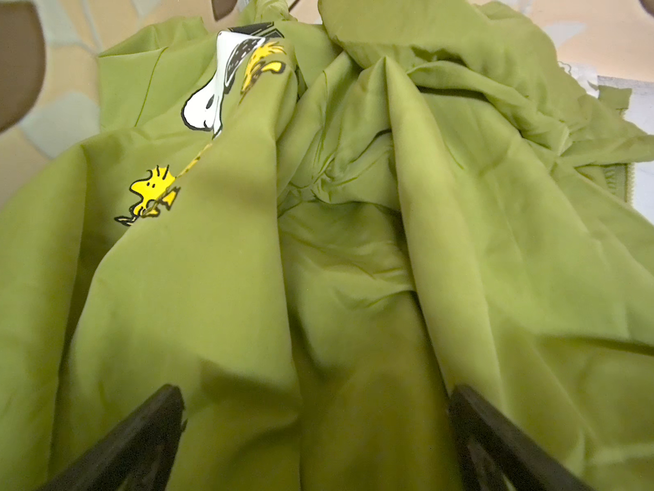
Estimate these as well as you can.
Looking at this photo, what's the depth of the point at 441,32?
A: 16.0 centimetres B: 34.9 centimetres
A: 16.0 centimetres
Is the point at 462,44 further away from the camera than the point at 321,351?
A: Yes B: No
A: Yes
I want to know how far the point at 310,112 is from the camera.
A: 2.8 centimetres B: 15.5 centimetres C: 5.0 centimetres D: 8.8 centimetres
B: 15.5 centimetres
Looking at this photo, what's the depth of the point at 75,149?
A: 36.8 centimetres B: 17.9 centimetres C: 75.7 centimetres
B: 17.9 centimetres
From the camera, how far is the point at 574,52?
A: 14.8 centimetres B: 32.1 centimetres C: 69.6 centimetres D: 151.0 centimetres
B: 32.1 centimetres
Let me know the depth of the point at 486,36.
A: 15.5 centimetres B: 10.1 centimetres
A: 15.5 centimetres
